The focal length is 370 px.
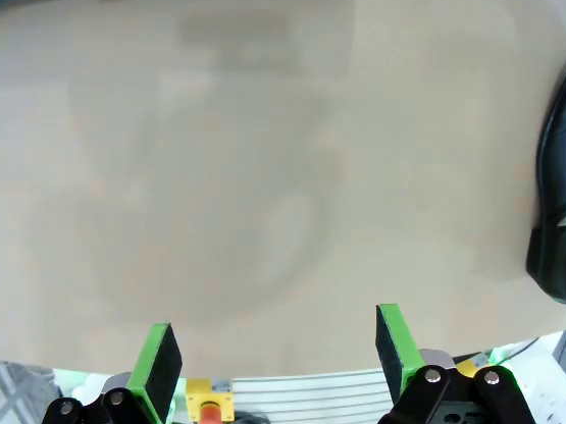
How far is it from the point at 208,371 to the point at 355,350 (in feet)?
0.551

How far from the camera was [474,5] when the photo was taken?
0.272m

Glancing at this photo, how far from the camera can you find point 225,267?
334 millimetres

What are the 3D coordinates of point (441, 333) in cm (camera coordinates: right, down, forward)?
(19.6, 14.9, 41.2)

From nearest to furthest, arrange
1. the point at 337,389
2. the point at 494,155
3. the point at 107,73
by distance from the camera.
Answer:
the point at 107,73
the point at 494,155
the point at 337,389

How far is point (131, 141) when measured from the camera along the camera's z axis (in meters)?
0.280

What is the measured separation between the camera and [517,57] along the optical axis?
295 mm

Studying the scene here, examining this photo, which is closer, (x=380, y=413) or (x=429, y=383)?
(x=429, y=383)

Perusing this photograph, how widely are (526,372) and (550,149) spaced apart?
1.737 ft

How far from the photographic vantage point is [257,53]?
10.60 inches

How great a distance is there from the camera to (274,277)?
34.5 cm

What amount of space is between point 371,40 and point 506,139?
17.6 cm

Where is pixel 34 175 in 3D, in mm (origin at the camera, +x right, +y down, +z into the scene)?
(-220, -33, 275)

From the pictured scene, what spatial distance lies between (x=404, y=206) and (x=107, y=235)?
0.901ft

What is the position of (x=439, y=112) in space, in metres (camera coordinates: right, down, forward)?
(0.141, -0.090, 0.307)

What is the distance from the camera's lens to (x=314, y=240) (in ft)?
1.103

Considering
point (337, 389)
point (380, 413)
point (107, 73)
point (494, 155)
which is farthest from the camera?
point (380, 413)

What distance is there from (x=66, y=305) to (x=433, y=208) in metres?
0.383

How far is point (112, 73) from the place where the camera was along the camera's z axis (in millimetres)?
257

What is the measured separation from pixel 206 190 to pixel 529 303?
1.476 feet

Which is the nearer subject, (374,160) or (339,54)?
(339,54)

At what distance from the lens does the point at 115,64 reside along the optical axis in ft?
0.836

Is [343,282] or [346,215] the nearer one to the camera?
[346,215]
